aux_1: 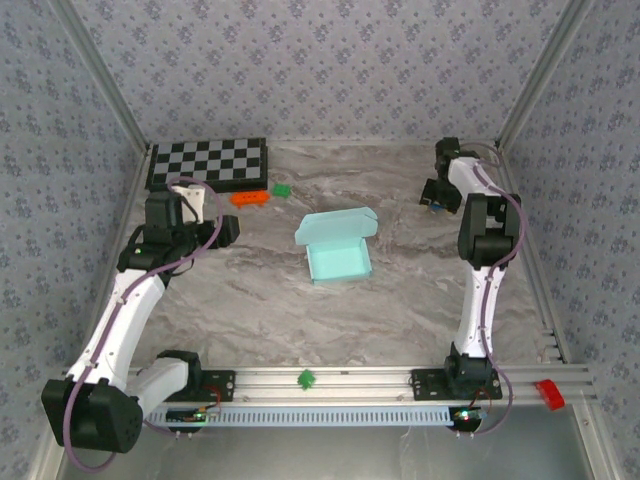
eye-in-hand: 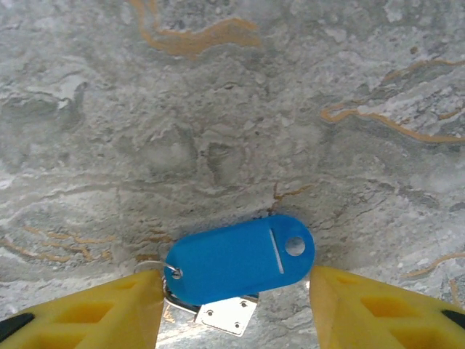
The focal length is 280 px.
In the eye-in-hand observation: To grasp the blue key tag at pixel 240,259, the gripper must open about 2 centimeters.
